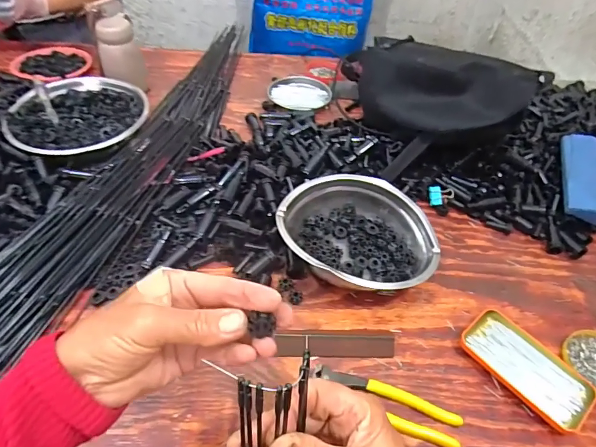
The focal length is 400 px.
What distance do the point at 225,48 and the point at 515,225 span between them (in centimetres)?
81.2

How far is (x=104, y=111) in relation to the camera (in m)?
0.77

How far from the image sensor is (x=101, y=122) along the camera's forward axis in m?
0.71

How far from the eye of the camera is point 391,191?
1.925 feet

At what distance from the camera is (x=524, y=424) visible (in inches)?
17.55

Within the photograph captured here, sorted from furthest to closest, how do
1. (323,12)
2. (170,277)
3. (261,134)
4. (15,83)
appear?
(323,12)
(15,83)
(261,134)
(170,277)

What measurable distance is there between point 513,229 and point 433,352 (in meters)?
0.27

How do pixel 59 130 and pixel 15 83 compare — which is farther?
pixel 15 83

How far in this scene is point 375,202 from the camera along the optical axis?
2.113 ft

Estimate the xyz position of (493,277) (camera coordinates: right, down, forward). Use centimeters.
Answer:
(28.5, 7.9, 58.5)

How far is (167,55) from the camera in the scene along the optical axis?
3.393 feet

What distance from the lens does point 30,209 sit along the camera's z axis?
57.6 centimetres

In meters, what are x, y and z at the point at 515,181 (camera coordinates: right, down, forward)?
(0.366, -0.071, 0.673)

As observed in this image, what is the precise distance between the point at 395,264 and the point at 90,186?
1.512 ft

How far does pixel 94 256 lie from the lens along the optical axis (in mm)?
532

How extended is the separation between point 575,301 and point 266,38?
145.3 centimetres

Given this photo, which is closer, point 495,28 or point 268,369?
point 268,369

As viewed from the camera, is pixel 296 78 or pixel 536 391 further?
pixel 296 78

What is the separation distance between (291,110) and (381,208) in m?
0.32

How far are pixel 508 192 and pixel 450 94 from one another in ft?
0.61

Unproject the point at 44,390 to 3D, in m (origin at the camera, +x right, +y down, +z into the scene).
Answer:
(-0.147, 0.097, 0.232)

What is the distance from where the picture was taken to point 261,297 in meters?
0.26

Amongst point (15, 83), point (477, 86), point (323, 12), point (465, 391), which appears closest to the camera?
point (465, 391)
